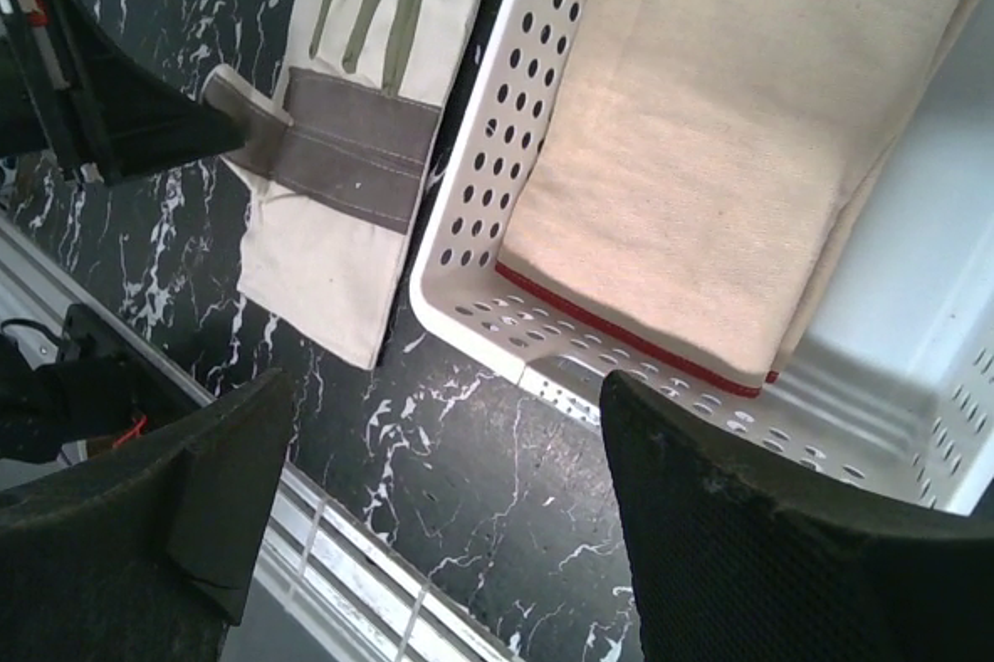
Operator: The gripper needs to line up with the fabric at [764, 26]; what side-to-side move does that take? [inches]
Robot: That's 4.7 in to the right.
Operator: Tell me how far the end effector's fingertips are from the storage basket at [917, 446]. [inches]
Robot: It measures 8.1 in.
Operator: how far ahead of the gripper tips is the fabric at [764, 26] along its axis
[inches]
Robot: 6.2 in in the pointing direction.
